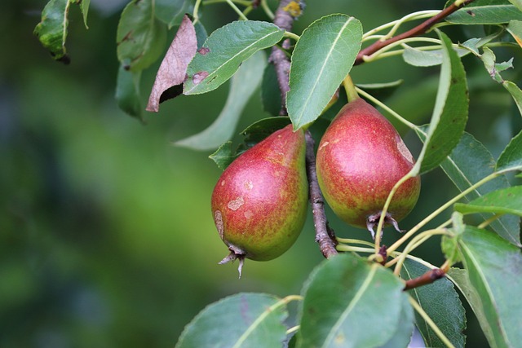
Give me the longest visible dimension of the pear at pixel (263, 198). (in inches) Around 3.4 inches.
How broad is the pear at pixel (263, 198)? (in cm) Around 5.2 centimeters.
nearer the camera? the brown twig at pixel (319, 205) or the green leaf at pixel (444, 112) The green leaf.
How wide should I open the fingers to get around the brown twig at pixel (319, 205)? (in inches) Around 0.3 inches.
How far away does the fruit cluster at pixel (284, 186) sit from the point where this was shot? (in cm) Around 56.1 centimeters.
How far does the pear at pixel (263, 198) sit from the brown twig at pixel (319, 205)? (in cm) Around 4.5 centimeters.
